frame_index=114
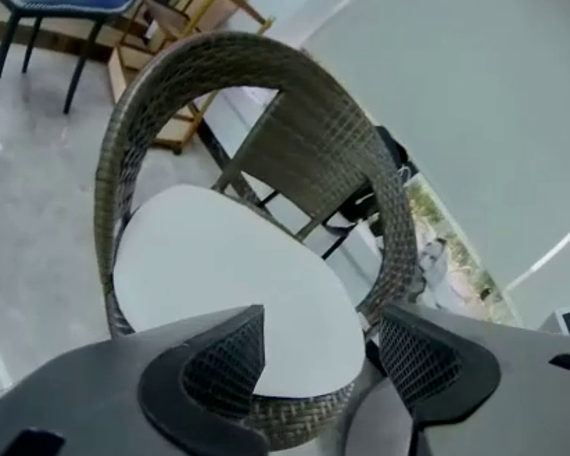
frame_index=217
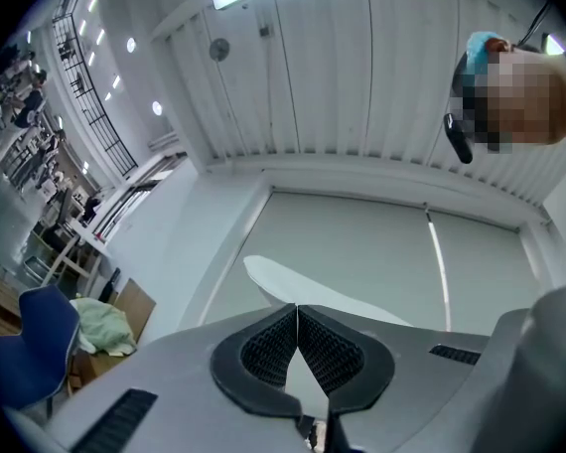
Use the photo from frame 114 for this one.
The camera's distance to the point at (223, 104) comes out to 0.944 m.
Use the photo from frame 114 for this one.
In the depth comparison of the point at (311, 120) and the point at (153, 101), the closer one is the point at (153, 101).
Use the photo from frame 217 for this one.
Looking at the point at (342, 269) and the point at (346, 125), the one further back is the point at (346, 125).
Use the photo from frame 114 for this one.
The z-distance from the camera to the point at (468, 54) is 0.539 m.
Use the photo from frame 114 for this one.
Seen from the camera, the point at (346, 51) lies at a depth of 0.795 m.
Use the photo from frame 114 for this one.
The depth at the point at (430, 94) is 0.686 m.
